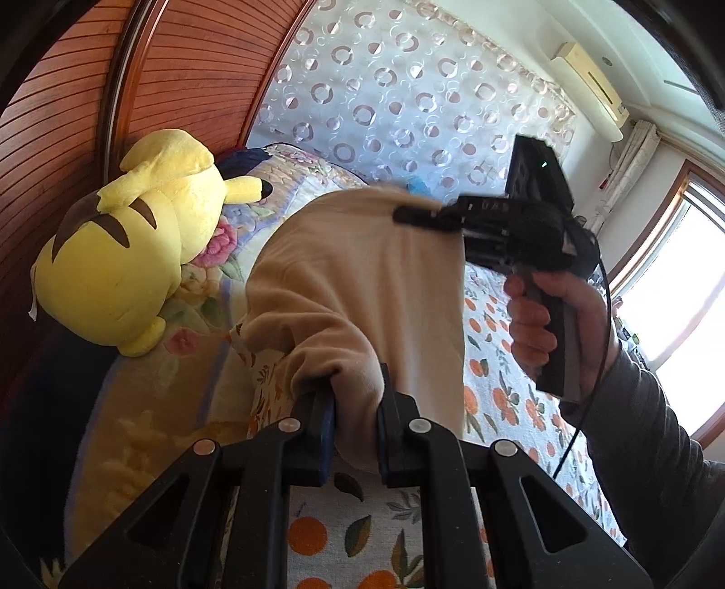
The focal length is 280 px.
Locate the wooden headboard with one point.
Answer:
(190,81)

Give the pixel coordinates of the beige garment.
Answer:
[362, 271]

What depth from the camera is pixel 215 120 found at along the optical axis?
0.599 meters

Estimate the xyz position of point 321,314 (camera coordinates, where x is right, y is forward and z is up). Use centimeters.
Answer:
(-1.4, 11.0, -0.4)

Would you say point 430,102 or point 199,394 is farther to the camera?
point 430,102

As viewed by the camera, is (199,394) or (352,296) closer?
(352,296)

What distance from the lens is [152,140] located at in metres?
0.281

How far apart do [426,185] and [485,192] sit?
466 millimetres

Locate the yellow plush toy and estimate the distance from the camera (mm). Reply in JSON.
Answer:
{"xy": [132, 239], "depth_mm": 242}

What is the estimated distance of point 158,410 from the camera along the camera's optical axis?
281 millimetres

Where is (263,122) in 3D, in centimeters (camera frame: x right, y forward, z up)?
(-63.0, 153.7, 124.7)

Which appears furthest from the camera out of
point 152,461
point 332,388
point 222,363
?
point 222,363

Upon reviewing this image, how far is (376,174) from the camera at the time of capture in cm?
179.8

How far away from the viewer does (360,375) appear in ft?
0.294

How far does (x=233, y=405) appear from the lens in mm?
343

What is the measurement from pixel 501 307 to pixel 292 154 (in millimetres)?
1026

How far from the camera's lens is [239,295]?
0.445 metres

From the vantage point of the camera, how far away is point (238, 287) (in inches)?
17.78

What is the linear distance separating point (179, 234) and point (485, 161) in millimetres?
1996

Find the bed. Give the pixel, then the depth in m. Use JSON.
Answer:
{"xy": [507, 399], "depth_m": 0.240}

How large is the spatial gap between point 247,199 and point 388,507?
0.556m
